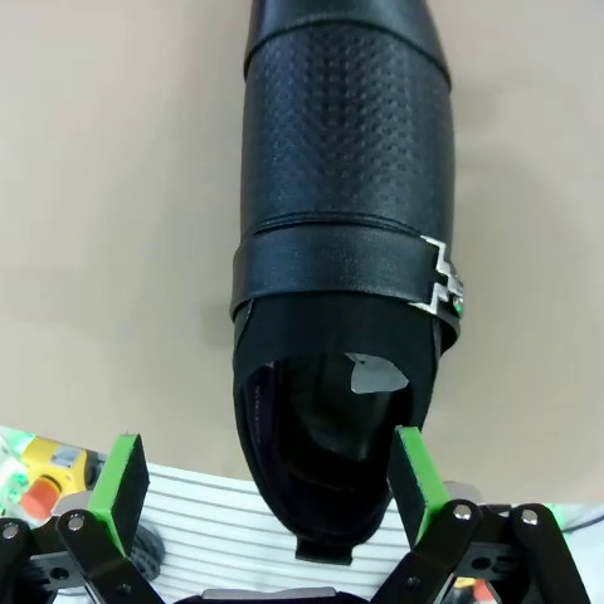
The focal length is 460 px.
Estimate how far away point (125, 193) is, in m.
0.225
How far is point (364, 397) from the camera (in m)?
0.166
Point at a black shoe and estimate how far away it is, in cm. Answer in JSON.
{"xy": [350, 295], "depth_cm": 13.5}
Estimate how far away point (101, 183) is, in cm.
22.5
